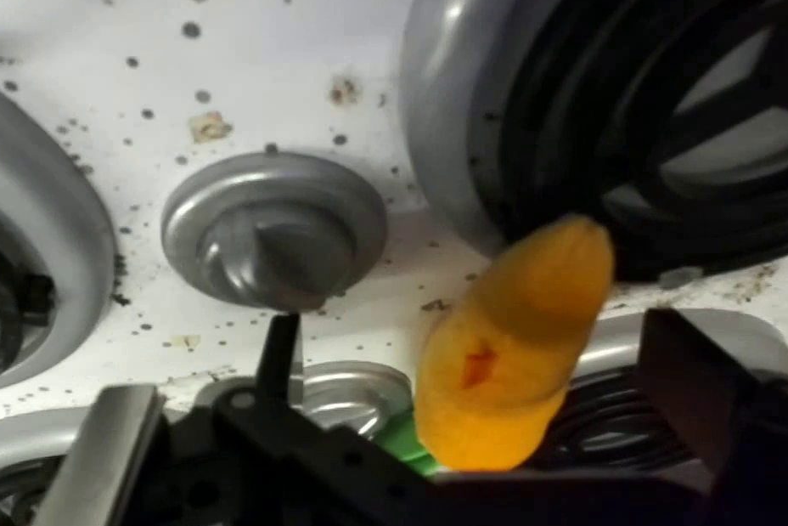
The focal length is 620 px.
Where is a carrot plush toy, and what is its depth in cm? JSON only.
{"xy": [504, 346], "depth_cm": 13.6}
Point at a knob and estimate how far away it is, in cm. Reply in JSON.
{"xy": [274, 216], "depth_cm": 13.6}
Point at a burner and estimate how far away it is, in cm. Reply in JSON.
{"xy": [606, 121], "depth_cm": 12.0}
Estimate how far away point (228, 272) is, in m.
0.142
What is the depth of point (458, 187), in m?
0.133
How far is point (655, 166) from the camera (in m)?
0.130
